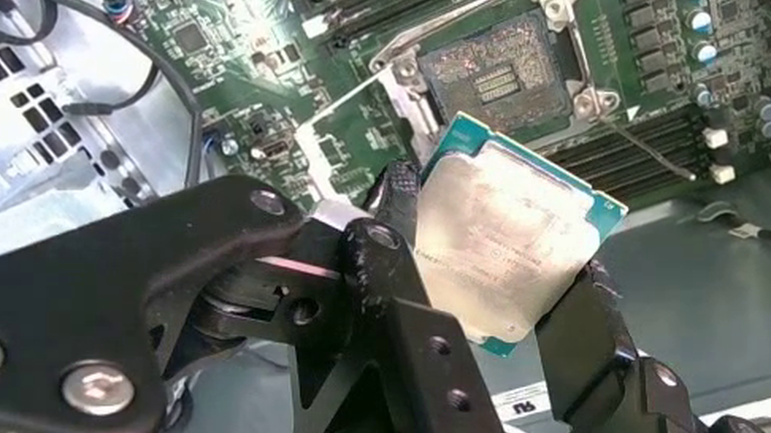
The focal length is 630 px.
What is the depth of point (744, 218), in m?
0.298
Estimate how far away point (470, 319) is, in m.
0.156
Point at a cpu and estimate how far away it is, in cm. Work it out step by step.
Location: (503, 222)
Edges: (419, 195), (569, 285)
Apparent size = sqrt((569 - 419)^2 + (285 - 195)^2) = 175 px
Real size ≈ 4.2 cm
Distance from the camera = focal length * real size / apparent size = 630 * 4.2 / 175 = 15.1 cm
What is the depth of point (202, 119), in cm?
29.0
